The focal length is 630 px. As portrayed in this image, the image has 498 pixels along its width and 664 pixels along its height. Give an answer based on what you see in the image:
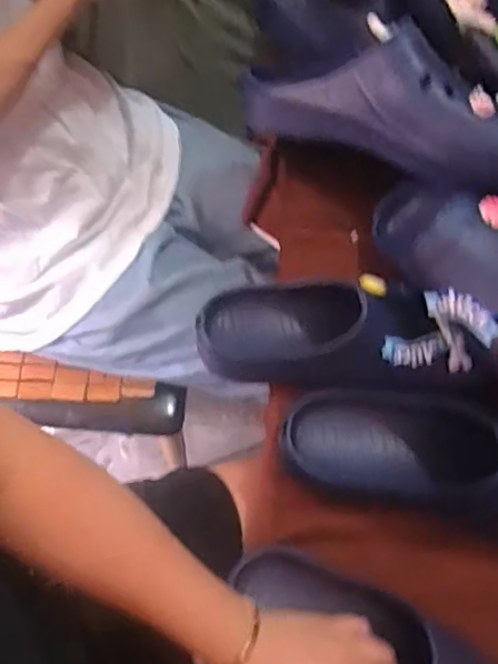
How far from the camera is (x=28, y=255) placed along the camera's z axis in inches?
27.64

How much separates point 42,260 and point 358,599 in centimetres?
48.3

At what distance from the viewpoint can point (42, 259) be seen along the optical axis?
701 mm

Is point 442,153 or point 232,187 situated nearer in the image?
point 442,153

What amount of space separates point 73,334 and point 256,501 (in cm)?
31.4

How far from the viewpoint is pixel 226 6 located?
98.1 centimetres

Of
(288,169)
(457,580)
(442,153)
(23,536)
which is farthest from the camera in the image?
(288,169)

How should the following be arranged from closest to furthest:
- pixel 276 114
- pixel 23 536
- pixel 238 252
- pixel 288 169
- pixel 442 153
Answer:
pixel 23 536 < pixel 442 153 < pixel 276 114 < pixel 288 169 < pixel 238 252

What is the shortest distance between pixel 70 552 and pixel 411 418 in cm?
31.3

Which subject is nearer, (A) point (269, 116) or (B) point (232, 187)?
(A) point (269, 116)

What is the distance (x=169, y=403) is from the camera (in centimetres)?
83.1

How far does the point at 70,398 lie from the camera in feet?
2.571

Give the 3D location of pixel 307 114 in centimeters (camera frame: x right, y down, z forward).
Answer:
(5.7, -21.4, 65.1)

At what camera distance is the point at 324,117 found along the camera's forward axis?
642mm

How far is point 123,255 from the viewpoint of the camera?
0.752 metres

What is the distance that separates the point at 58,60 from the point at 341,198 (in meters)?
0.367

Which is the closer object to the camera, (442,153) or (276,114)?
(442,153)

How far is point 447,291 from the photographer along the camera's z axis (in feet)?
1.621

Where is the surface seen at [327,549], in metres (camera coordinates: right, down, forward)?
(0.068, 0.192, 0.535)

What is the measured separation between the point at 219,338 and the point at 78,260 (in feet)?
0.807

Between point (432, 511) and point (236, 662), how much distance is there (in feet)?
0.745

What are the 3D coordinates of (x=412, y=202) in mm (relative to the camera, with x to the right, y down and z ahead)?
(161, -125, 641)

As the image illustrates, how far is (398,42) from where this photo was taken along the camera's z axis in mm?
563
